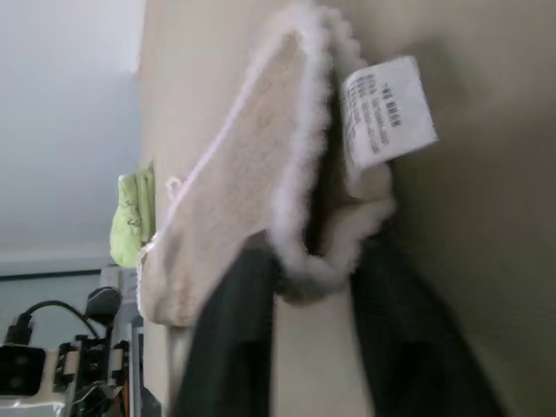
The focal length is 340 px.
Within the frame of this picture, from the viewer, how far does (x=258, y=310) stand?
6.5 cm

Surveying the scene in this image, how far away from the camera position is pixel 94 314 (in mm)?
325

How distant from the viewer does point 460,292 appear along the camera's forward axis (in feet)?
0.25

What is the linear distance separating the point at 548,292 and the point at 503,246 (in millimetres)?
11

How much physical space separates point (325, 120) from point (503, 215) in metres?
0.04

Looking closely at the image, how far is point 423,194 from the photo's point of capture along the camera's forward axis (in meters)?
0.08

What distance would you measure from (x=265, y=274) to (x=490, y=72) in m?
0.06

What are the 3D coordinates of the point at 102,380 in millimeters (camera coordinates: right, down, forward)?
(-155, 157, 306)

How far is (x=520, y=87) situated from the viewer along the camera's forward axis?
6.4 centimetres

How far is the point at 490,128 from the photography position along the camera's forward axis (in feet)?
0.23

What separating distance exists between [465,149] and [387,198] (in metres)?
0.02

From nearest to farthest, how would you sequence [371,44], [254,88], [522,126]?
1. [522,126]
2. [371,44]
3. [254,88]

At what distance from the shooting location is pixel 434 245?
0.258 feet

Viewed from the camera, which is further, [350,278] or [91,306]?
[91,306]

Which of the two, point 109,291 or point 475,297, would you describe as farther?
point 109,291

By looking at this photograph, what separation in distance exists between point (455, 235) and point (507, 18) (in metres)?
0.04

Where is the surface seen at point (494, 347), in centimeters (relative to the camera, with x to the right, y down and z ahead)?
(4.7, 3.0, 7.2)

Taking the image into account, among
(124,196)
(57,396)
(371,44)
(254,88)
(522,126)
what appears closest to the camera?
(522,126)

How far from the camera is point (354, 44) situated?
0.09 m

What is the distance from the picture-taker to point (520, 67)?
0.209 feet

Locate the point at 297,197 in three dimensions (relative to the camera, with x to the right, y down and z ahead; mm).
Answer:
(5, -2, 79)

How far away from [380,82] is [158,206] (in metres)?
0.52
